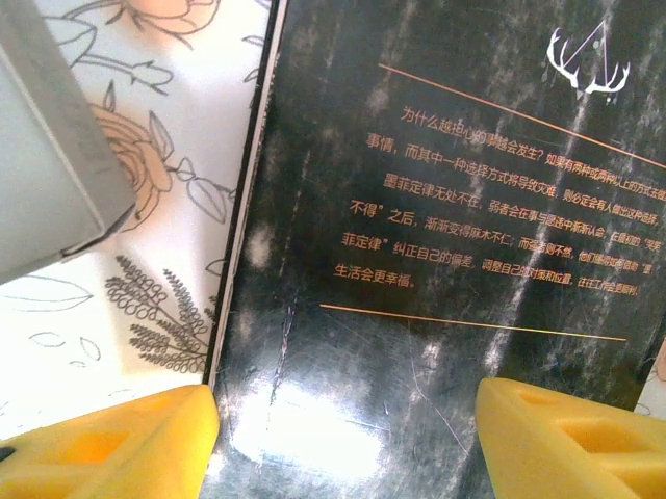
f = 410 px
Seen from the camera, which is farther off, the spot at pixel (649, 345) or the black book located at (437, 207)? the spot at pixel (649, 345)
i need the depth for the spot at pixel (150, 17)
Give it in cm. 8.2 centimetres
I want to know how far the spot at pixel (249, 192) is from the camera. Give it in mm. 89 millimetres
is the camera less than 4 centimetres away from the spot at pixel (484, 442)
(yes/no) no
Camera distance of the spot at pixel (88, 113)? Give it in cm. 7.9 centimetres
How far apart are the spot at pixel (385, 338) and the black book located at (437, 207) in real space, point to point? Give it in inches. 1.4 inches
